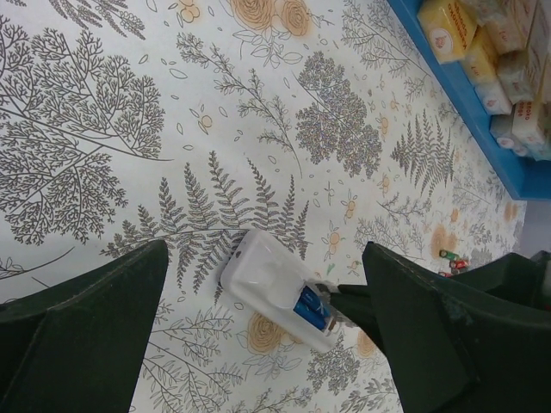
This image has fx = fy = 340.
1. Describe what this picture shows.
A dark gripper is over a pale surface printed with ferns and flowers, by a white object with a blue patch, with a blue bin of packages in the upper right corner.
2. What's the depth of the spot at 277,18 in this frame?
9.6 in
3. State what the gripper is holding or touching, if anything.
It seems to be touching a white object with a blue patch.
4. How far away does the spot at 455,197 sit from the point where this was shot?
18.1 in
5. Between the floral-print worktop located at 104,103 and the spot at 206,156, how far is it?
2.6 in
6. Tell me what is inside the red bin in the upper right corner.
The bin is blue, not red; it holds wrapped packages.
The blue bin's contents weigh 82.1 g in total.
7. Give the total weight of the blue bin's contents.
82.1 g
